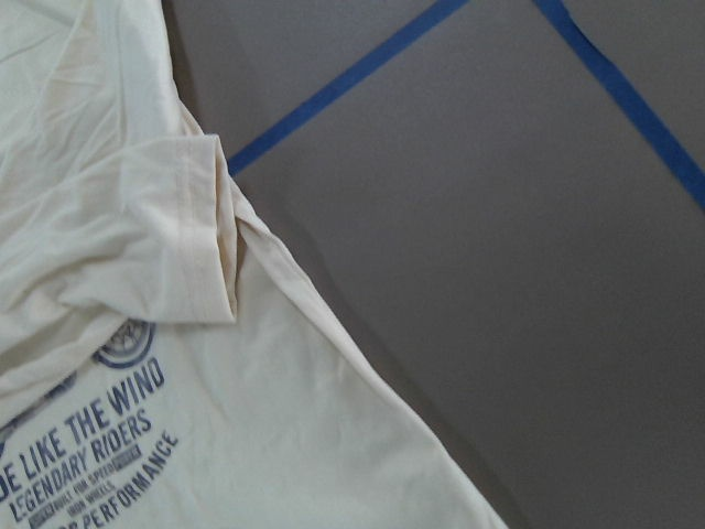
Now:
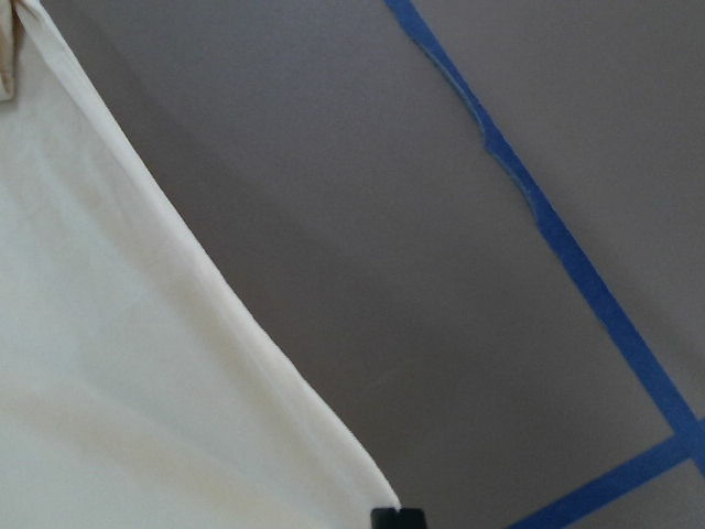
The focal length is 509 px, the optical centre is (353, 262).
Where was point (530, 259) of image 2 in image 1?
out of view
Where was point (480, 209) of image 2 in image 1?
out of view
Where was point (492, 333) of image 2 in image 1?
out of view
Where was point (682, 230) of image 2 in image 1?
out of view
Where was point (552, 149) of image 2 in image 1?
out of view
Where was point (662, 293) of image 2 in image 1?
out of view
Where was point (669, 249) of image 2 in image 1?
out of view
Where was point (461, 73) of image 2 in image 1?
out of view
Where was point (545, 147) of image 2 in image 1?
out of view
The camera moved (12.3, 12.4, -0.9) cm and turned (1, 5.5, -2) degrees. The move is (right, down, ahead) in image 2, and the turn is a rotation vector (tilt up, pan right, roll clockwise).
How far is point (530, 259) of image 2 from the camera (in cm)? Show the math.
In image 1: out of view, so can't triangulate
Depth ≈ 21.3 cm
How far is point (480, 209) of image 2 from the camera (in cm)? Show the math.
In image 1: out of view, so can't triangulate
Depth ≈ 21.8 cm
